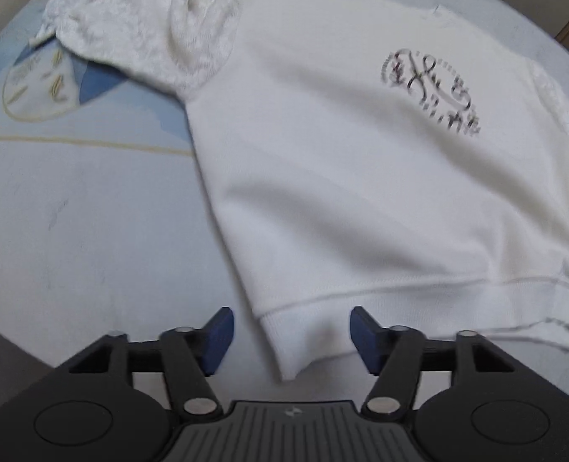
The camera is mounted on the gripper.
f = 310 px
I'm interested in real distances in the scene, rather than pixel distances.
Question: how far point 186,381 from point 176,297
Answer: Close to 5.9 inches.

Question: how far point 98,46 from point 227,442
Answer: Close to 15.1 inches.

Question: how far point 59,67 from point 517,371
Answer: Close to 17.8 inches.

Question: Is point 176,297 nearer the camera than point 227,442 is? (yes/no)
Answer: no

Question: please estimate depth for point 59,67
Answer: Somewhere near 10.4 inches.

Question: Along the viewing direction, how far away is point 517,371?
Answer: The depth is 2.4 inches.

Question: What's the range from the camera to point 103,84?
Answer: It's roughly 10.2 inches from the lens.

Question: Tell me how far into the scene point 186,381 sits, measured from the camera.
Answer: 2.8 inches.

